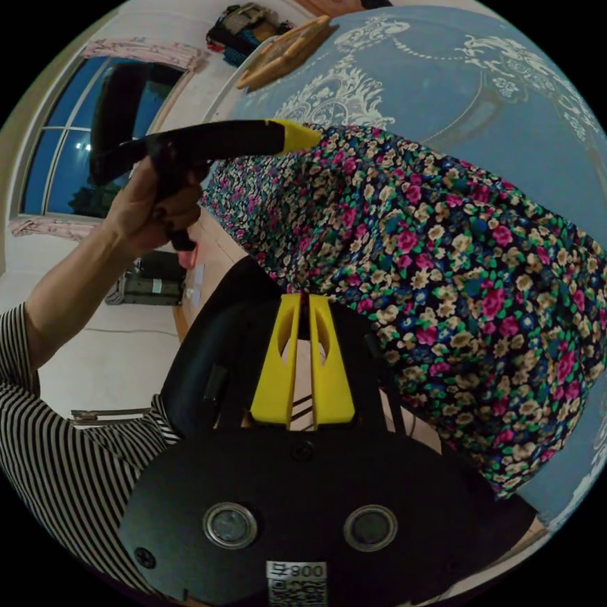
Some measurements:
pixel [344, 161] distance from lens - 289 mm
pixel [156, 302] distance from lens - 3460 mm
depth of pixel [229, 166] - 578 mm
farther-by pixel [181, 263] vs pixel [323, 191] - 3027 mm
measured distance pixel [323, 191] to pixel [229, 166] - 502 mm
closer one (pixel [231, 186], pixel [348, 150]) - pixel [348, 150]
